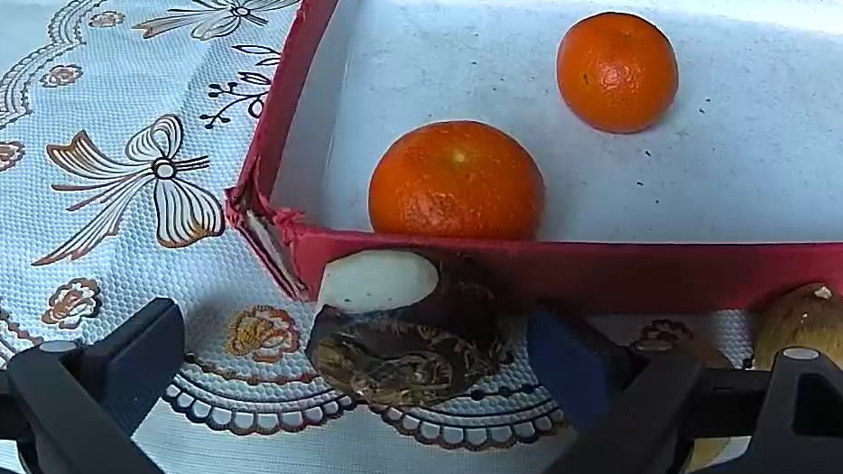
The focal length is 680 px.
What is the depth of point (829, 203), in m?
0.193
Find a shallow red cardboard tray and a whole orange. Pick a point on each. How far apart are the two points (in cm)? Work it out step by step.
Shallow red cardboard tray: at (606, 278), depth ≈ 14.9 cm
Whole orange: at (460, 180), depth ≈ 15.9 cm
Offset in the image plane ≈ 4.1 cm
Depth offset = 15.9 − 14.9 = 1.0 cm
Distance = √(offset in the image plane² + depth offset²) = √(4.1² + 1.0²) = 4.2 cm
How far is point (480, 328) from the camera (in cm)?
12.9
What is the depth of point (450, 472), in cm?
13.3
